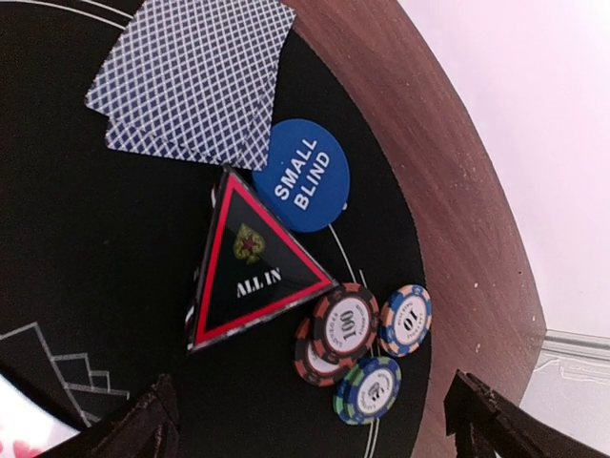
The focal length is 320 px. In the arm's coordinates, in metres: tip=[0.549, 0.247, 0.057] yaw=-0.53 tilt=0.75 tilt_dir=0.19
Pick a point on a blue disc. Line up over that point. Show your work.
Blue disc: pixel (301, 185)
Going straight down, the gripper lands at: (258, 362)
Error right in the image: about 0.019 m
Error up in the image: about 0.074 m
Image right, in the arm's axes = (cos(yaw), sin(yaw)) = (cos(-0.53), sin(-0.53)) = (0.863, -0.506)
Image up, in the arm's axes = (-sin(yaw), cos(yaw)) = (0.506, 0.863)
Move = error right * image right + error up * image up = 0.019 * (0.863, -0.506) + 0.074 * (0.506, 0.863) = (0.054, 0.054) m
New position = tip + move = (0.549, 0.247) + (0.054, 0.054) = (0.603, 0.301) m
Length of the move = sqrt(0.054^2 + 0.054^2) = 0.076 m
Lined up already (within 0.02 m)? 0.076 >= 0.02, so no
